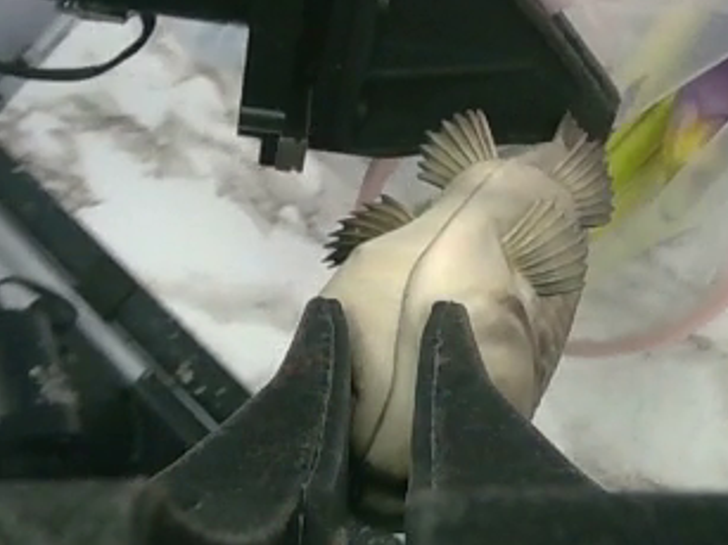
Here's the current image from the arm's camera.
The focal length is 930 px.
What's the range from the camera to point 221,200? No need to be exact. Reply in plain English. It's about 57 centimeters away.
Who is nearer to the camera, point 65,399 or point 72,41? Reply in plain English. Point 65,399, it seems.
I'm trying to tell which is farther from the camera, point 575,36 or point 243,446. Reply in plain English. Point 575,36, it's more distant.
